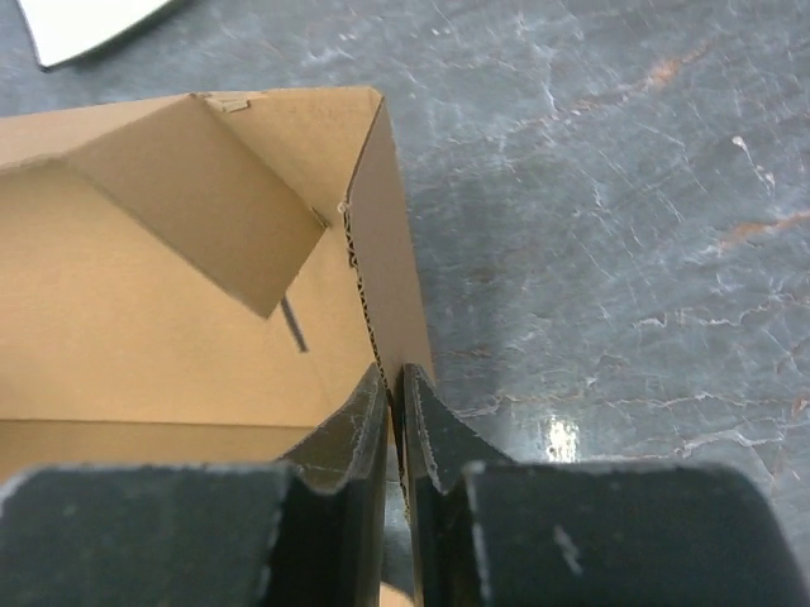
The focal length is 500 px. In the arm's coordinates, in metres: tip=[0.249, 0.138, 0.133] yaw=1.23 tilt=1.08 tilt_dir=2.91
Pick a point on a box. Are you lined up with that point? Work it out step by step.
Box: pixel (209, 268)
Going straight down, the gripper lands at: (396, 373)
Gap right in the picture ≈ -0.047 m
Gap up in the picture ≈ 0.029 m
Picture right, in the arm's axes = (cos(yaw), sin(yaw)) = (cos(1.23), sin(1.23)) = (0.334, 0.942)
Picture up, in the arm's axes = (-sin(yaw), cos(yaw)) = (-0.942, 0.334)
Move = gap right × picture right + gap up × picture up = -0.047 × (0.334, 0.942) + 0.029 × (-0.942, 0.334) = (-0.043, -0.035) m
Target = tip + move = (0.249, 0.138) + (-0.043, -0.035) = (0.206, 0.103) m
Length of the move = √((-0.043)² + (-0.035)²) = 0.055 m
Lined up (within 0.02 m)? 0.055 ≥ 0.02, so no
